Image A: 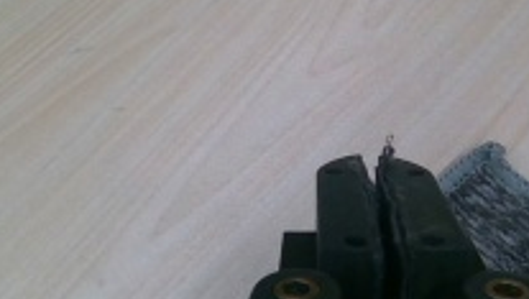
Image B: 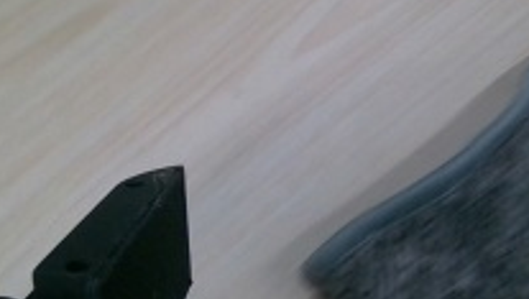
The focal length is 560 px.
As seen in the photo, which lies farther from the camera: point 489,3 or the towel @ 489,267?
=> Point 489,3
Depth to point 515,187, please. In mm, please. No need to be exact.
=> 139 mm
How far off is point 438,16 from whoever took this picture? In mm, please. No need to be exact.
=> 165 mm
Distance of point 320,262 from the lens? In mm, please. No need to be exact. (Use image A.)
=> 82 mm
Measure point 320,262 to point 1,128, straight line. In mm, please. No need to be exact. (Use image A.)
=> 164 mm
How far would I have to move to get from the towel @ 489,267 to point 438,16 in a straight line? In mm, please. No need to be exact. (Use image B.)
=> 76 mm
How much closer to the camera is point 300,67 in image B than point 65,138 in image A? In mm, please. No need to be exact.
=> 33 mm
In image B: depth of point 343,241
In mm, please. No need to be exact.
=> 147 mm
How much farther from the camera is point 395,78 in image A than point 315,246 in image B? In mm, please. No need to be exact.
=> 34 mm
